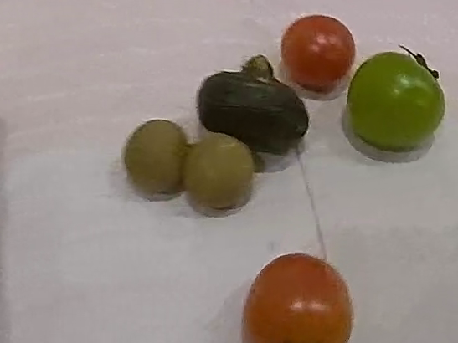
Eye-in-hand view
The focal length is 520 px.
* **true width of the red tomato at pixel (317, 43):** 1 inch
